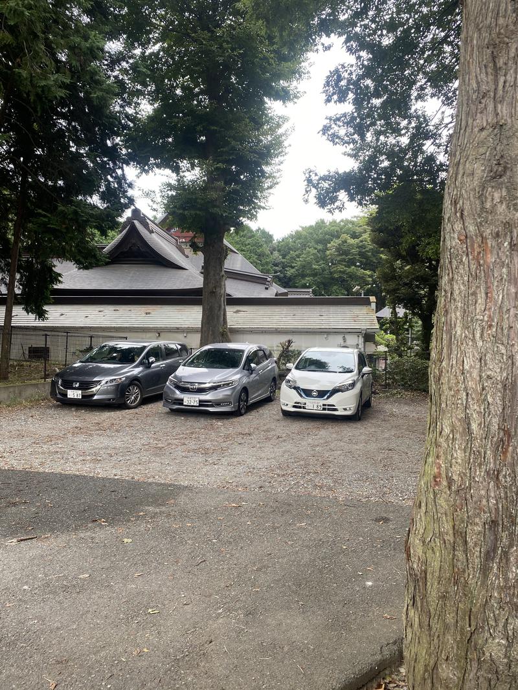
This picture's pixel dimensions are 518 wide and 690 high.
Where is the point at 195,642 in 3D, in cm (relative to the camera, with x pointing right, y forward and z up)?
(-37, 280, -174)

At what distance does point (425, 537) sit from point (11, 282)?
14.5 m

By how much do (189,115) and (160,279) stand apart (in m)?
10.5

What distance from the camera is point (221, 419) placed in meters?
11.0

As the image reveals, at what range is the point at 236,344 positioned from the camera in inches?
515

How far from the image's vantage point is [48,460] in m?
7.11

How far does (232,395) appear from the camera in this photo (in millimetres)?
11023

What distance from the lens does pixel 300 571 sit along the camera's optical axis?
12.1 feet

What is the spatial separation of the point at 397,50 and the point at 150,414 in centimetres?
1135

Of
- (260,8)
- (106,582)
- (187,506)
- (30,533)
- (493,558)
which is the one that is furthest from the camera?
(260,8)

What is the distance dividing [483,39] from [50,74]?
12.0 m

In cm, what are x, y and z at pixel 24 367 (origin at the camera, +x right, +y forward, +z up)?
(-739, 1512, -72)

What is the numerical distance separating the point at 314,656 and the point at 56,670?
140 cm

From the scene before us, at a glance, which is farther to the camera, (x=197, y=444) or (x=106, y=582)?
(x=197, y=444)

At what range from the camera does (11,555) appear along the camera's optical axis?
3.91m

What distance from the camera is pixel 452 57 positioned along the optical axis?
12.7m

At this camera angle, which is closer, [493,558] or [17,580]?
[493,558]

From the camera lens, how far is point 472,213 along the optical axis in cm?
226

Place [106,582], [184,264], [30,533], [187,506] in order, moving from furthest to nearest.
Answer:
[184,264], [187,506], [30,533], [106,582]

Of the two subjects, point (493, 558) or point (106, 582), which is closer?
point (493, 558)

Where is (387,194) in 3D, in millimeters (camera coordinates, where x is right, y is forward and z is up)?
(3767, 14047, 4402)

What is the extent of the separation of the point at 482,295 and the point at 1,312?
89.7 ft

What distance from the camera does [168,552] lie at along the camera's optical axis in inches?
157
